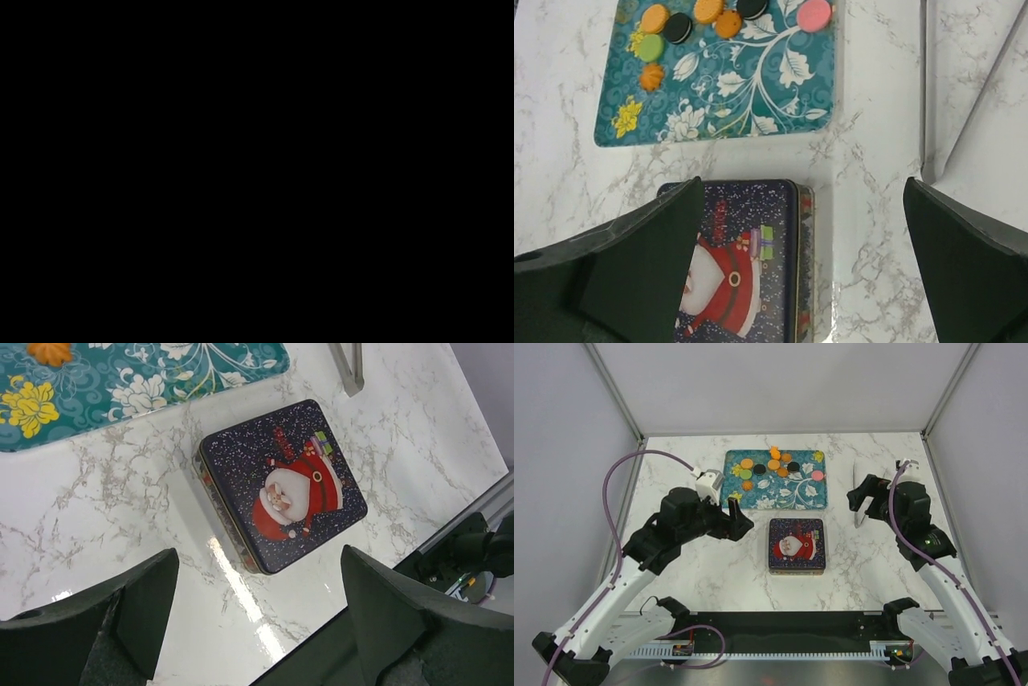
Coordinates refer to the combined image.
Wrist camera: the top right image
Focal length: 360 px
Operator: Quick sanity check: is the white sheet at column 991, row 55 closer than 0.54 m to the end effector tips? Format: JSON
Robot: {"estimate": true}
